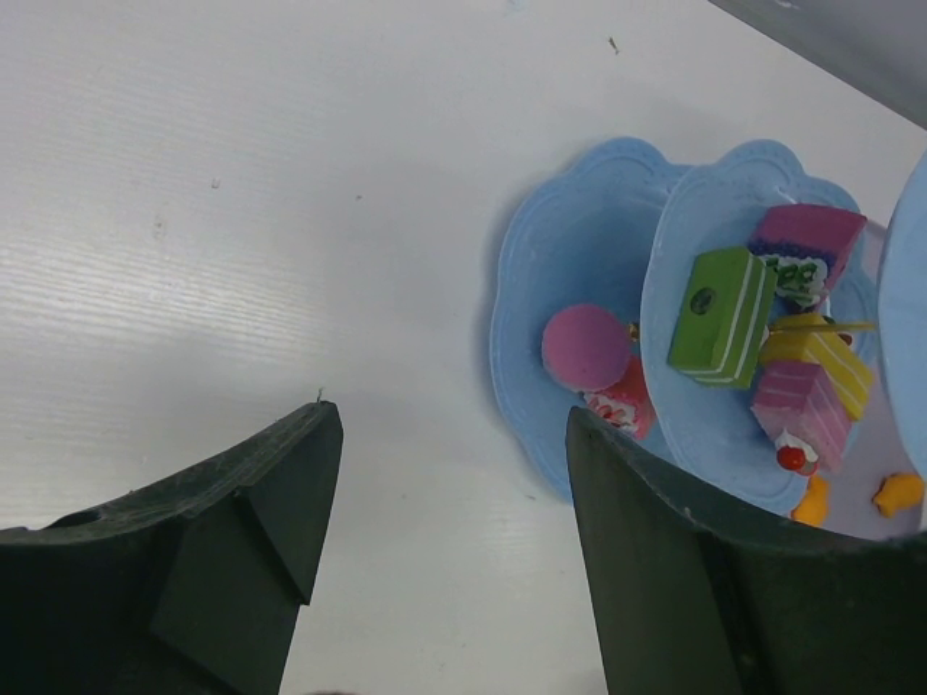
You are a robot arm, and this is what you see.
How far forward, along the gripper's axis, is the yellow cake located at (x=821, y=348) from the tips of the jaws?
roughly 4.5 in
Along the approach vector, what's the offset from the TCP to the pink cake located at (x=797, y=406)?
roughly 3.1 in
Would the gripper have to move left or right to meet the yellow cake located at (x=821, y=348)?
right
